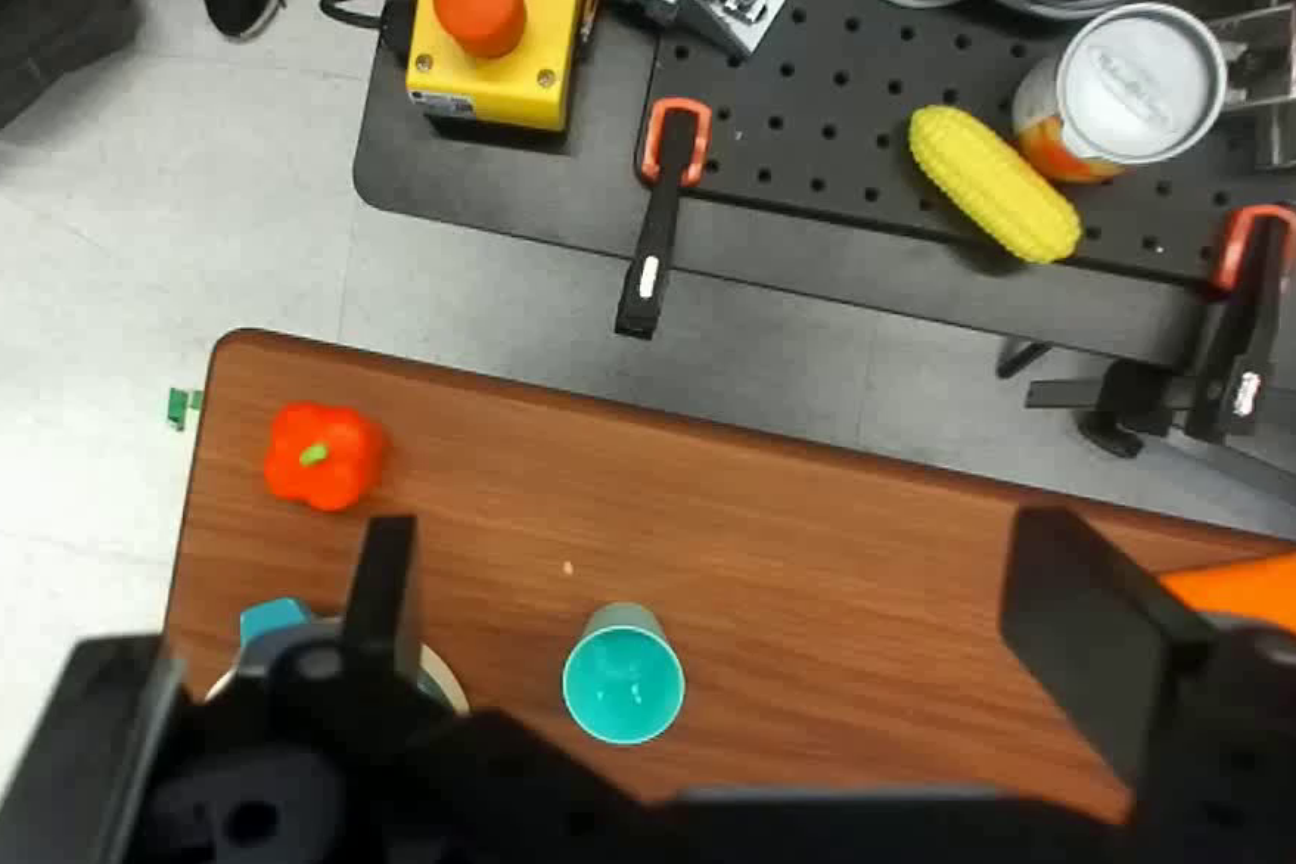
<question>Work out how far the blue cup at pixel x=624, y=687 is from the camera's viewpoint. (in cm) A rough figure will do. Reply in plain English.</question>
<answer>The blue cup at pixel x=624, y=687 sits 45 cm from the camera.</answer>
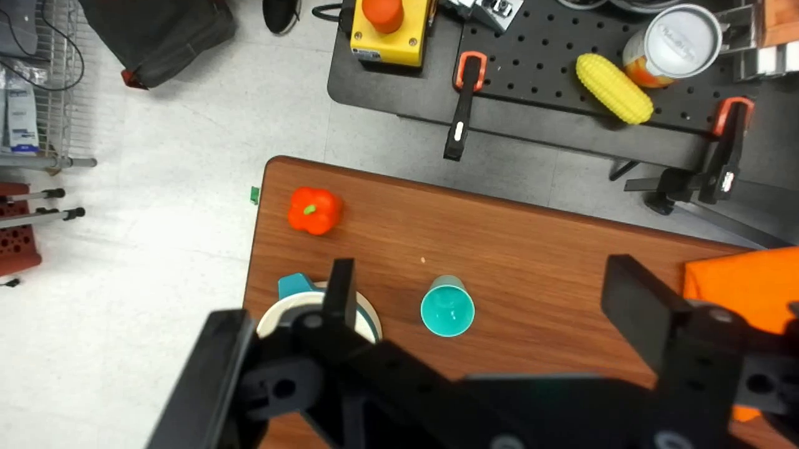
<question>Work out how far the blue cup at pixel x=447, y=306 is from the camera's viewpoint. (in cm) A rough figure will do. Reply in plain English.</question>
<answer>The blue cup at pixel x=447, y=306 sits 43 cm from the camera.</answer>
